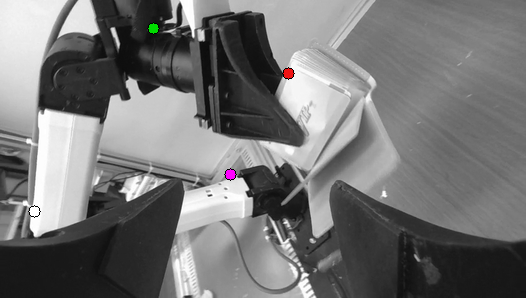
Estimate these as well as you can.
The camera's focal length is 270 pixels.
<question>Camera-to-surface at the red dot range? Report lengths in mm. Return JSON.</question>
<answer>{"estimate_mm": 219}</answer>
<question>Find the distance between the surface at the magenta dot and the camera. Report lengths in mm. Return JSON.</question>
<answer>{"estimate_mm": 791}</answer>
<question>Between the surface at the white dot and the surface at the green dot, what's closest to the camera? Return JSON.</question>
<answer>{"estimate": "surface at the green dot"}</answer>
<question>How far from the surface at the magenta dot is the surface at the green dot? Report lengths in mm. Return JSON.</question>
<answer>{"estimate_mm": 564}</answer>
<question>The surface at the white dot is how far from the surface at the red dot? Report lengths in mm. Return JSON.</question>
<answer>{"estimate_mm": 334}</answer>
